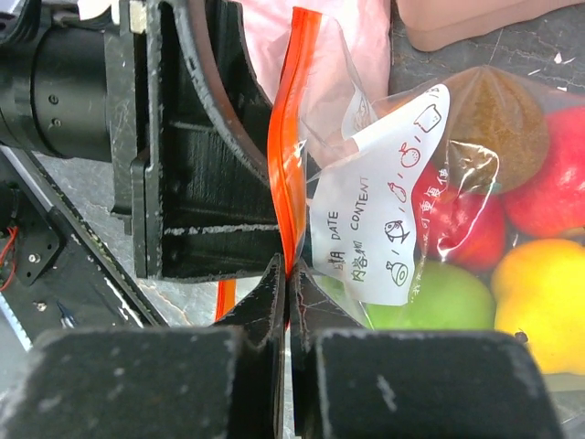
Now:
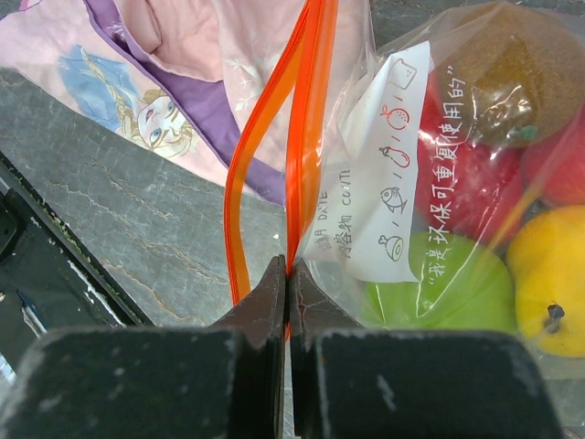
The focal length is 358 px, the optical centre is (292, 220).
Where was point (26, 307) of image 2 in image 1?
[65, 318]
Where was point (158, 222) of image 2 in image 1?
hidden
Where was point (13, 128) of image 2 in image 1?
hidden
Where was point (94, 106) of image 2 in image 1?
hidden
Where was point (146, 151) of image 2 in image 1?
hidden
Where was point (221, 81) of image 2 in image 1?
hidden
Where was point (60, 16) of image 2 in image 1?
hidden
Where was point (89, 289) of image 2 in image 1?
[123, 306]
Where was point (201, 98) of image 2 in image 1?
hidden
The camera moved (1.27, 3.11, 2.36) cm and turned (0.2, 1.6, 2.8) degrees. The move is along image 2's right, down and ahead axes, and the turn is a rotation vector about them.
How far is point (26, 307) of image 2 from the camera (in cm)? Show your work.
In image 1: (65, 318)
Lens distortion: small
Corrected for the turn = (65, 318) rotated by (-0.2, -1.6, -2.8) degrees = (56, 333)
Parallax in x = 56 - 26 = 30 px
Pixels from centre = 56 - 292 = -236 px
Depth = (focal length × move right - pixels from centre × move ahead) / parallax = (358 × 1.27 - (-236) × 2.36) / 30 = (454.66 - (-556.96)) / 30 = 1011.62 / 30 = 33.7 cm
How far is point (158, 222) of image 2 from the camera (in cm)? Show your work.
In image 1: hidden, so can't triangulate
Depth ≈ 30.8 cm
